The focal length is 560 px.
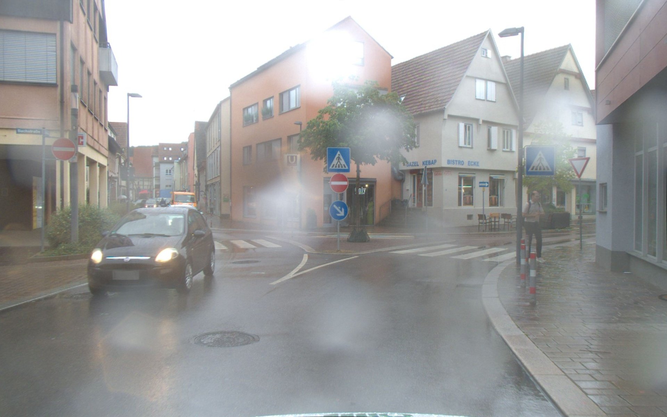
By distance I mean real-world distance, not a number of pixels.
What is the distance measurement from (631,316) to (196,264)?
715 centimetres

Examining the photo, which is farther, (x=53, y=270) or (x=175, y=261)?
(x=53, y=270)

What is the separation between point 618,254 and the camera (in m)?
13.3

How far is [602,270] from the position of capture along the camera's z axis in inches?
510

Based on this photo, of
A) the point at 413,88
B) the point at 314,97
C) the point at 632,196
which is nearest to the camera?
the point at 632,196

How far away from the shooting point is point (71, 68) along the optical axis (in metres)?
17.9

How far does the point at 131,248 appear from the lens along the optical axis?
944cm

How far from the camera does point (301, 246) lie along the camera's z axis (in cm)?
1923

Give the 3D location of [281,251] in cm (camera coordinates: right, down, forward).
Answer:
(-180, 138, 1746)

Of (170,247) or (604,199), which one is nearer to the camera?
(170,247)

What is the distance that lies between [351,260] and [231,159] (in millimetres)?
36683

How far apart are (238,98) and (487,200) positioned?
20.8 metres

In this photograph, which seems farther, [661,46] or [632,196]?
[632,196]

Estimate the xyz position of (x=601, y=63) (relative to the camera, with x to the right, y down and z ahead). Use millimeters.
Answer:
(6158, -3173, 13150)

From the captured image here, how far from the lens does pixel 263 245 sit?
65.5 feet

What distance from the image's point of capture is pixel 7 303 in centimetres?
907

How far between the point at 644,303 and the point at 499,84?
28.9m

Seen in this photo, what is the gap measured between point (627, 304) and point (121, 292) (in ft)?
26.4

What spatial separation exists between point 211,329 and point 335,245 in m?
12.8

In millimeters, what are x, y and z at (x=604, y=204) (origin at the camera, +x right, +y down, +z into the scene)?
(7033, -24, 14857)

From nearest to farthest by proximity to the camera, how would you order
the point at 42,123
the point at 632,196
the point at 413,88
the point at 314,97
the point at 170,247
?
1. the point at 170,247
2. the point at 632,196
3. the point at 42,123
4. the point at 314,97
5. the point at 413,88

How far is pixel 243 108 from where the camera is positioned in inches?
1710

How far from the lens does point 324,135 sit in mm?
21369
